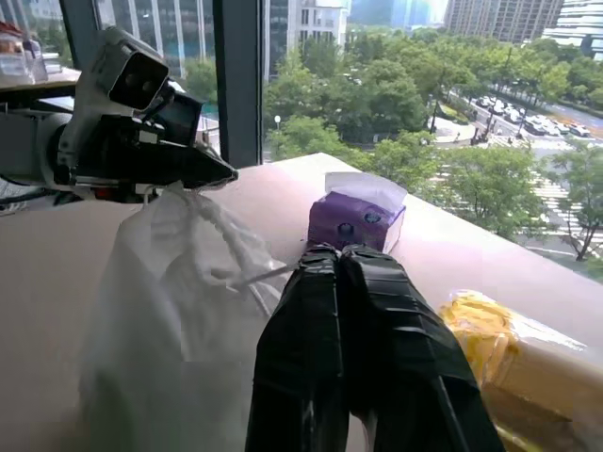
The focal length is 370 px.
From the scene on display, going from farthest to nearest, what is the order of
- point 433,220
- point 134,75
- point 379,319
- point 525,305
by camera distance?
point 433,220, point 525,305, point 134,75, point 379,319

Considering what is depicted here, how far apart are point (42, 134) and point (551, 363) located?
1.493 ft

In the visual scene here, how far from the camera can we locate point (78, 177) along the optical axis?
278 millimetres

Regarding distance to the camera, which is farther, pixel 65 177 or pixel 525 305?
pixel 525 305

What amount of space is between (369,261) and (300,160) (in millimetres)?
833

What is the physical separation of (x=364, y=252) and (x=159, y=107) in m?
0.27

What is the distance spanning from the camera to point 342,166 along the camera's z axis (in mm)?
878

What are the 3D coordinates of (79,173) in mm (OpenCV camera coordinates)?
(-159, -38, 277)

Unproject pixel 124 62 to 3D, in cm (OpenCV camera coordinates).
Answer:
(-11.2, -10.8, 24.8)

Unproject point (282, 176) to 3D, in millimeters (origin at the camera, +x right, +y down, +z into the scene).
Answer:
(-26, -105, 819)

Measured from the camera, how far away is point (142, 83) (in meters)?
0.26

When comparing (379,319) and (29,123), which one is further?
(29,123)

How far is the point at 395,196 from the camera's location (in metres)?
0.56

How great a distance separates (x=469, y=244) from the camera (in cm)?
61.1

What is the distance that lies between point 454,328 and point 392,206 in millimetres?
229

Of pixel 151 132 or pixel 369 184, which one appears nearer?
pixel 151 132

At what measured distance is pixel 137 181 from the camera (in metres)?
0.28

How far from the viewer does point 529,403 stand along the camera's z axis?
32.2 cm

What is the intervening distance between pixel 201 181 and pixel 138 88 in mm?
77

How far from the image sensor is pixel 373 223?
21.38 inches

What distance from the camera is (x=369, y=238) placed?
21.69 inches

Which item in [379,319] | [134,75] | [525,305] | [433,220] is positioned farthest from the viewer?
[433,220]

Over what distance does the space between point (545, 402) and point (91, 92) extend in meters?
0.44
